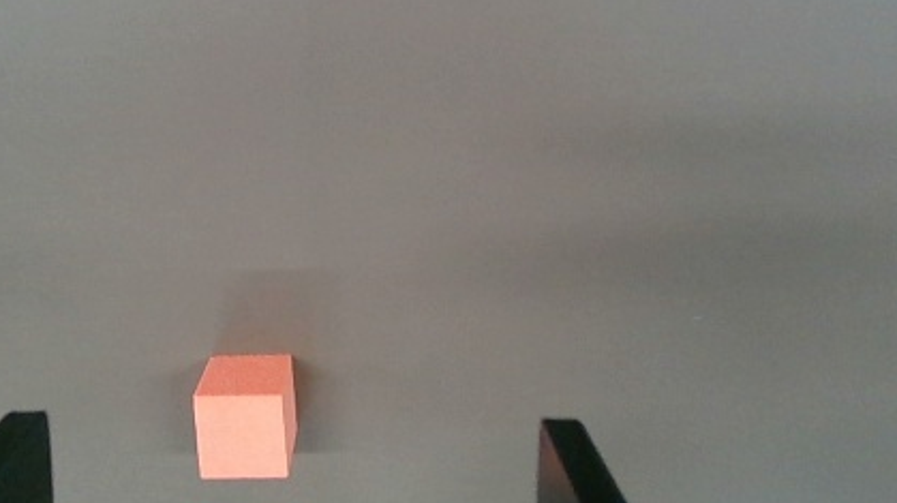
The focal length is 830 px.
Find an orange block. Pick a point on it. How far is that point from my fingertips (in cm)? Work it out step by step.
Where the fingertips would meet: pixel (302, 433), depth ≈ 16.4 cm
Orange block: pixel (242, 416), depth ≈ 54.9 cm
Ahead = object depth - fingertip depth = 54.9 - 16.4 = 38.5 cm
Right of the fingertips ≈ -6.5 cm
Down from the fingertips ≈ 12.9 cm
Distance = sqrt(ahead^2 + right^2 + down^2) = sqrt(38.5^2 + (-6.5)^2 + 12.9^2) = 41.1 cm
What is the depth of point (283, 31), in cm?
54.7
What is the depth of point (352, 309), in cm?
58.8
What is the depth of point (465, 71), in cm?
55.0
